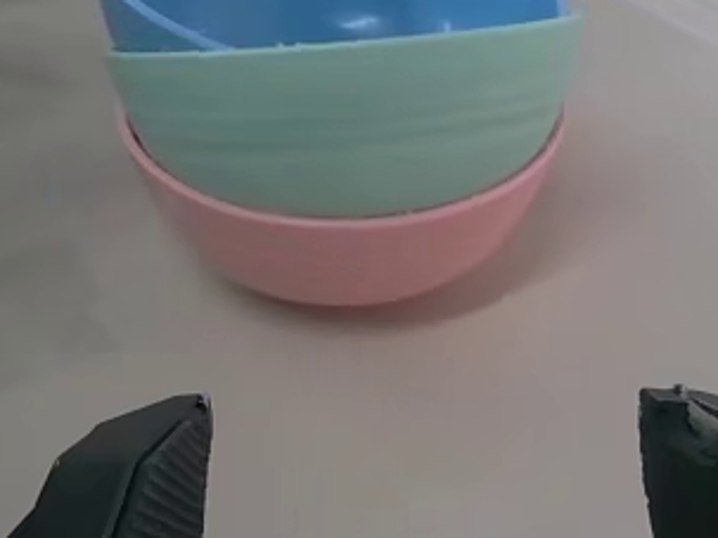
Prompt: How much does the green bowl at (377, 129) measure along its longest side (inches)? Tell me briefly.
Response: The span of the green bowl at (377, 129) along its longest direction is 4.4 in.

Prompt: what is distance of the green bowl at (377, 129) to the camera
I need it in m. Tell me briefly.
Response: From the lens, the green bowl at (377, 129) is about 0.228 m away.

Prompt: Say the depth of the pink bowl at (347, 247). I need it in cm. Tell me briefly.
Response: The distance between the lens and the pink bowl at (347, 247) is 24.9 cm.

